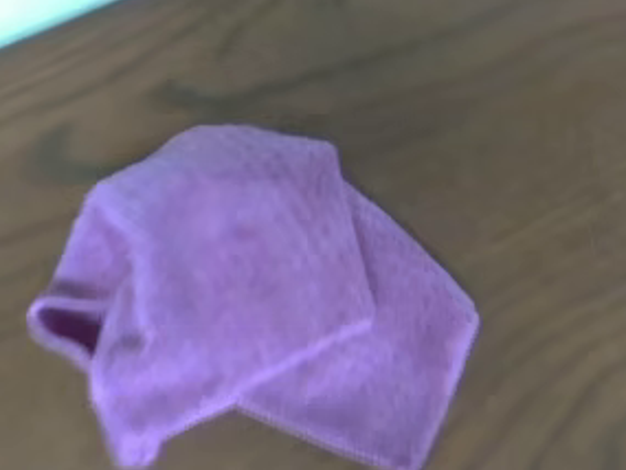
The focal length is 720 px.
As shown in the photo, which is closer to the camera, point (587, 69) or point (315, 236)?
point (315, 236)

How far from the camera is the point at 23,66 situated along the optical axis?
398mm

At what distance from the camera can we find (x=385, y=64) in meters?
0.397

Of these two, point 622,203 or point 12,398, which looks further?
point 622,203

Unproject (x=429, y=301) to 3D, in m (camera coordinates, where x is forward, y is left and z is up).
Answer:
(0.338, -0.055, -0.031)

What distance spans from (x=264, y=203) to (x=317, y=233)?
0.028 meters

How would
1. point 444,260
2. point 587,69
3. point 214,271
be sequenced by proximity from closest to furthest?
point 214,271
point 444,260
point 587,69

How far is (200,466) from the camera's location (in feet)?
1.076

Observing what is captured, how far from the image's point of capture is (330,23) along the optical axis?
0.406 metres

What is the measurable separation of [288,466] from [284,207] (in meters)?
0.119

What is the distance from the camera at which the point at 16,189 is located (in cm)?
37.3

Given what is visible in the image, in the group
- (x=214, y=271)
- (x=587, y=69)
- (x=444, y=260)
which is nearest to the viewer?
(x=214, y=271)

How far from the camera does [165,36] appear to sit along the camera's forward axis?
15.91 inches

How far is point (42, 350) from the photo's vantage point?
1.133 ft

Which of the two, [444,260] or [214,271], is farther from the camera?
[444,260]

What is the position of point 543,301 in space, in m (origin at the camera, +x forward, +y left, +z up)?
(0.352, -0.113, -0.033)

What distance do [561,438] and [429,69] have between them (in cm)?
20.3

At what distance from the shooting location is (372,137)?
1.254 feet

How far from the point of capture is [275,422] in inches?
13.13

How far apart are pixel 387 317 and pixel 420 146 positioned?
0.325 ft

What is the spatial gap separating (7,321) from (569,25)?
0.343m

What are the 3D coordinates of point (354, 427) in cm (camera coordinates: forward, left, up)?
(32.7, -1.9, -8.8)

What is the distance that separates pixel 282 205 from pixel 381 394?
0.098 metres
